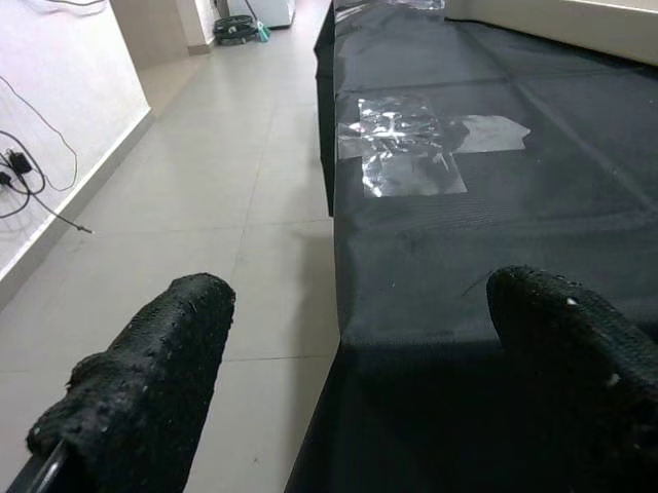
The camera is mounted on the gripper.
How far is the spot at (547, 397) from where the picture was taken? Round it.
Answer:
8 centimetres or so.
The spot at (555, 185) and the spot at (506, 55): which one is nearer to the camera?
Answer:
That's the spot at (555, 185).
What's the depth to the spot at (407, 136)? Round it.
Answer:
I'd estimate 32 centimetres.
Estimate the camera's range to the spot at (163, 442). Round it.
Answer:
Roughly 6 centimetres from the viewpoint.
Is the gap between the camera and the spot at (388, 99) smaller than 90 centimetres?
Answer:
yep
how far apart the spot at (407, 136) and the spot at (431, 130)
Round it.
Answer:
Somewhere around 2 centimetres.
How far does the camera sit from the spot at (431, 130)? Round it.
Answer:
32 centimetres from the camera.
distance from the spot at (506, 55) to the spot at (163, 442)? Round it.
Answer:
Straight line: 47 centimetres.
